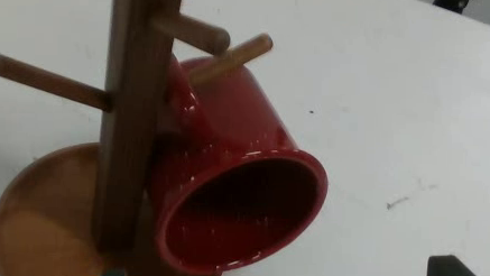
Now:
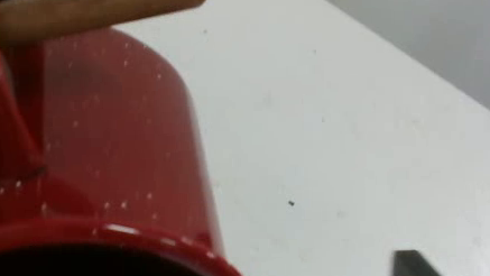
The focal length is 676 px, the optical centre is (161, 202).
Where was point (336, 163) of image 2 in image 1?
[333, 76]
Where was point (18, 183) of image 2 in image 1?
[210, 145]
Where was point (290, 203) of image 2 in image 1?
[311, 112]
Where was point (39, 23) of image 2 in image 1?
[206, 76]
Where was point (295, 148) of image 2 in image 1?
[303, 74]
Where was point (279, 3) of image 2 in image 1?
out of view
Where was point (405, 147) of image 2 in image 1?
[375, 51]
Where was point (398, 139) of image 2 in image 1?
[370, 47]
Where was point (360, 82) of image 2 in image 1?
[334, 12]
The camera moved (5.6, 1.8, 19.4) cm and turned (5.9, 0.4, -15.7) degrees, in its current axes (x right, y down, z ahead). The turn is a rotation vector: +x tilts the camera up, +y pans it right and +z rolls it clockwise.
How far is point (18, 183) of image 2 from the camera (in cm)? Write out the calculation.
Same point in image 1: (210, 145)
Lens distortion: small
With the camera's turn undone = (210, 145) rotated by (-5.9, -0.4, 15.7) degrees = (209, 229)
Parallax in x = 209 - 18 = 191 px
Pixels from centre = 209 - 161 = 48 px
Depth = (focal length * move right - pixels from centre * move ahead) / parallax = (676 * 5.6 - 48 * 19.4) / 191 = (3785.6 - 931.2) / 191 = 2854.4 / 191 = 14.9 cm
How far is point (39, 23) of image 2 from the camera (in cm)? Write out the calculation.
Same point in image 1: (206, 76)
Lens distortion: small
With the camera's turn undone = (206, 76) rotated by (-5.9, -0.4, 15.7) degrees = (223, 162)
Parallax in x = 223 - 39 = 184 px
Pixels from centre = 223 - 161 = 62 px
Depth = (focal length * move right - pixels from centre * move ahead) / parallax = (676 * 5.6 - 62 * 19.4) / 184 = (3785.6 - 1202.8) / 184 = 2582.8 / 184 = 14.0 cm
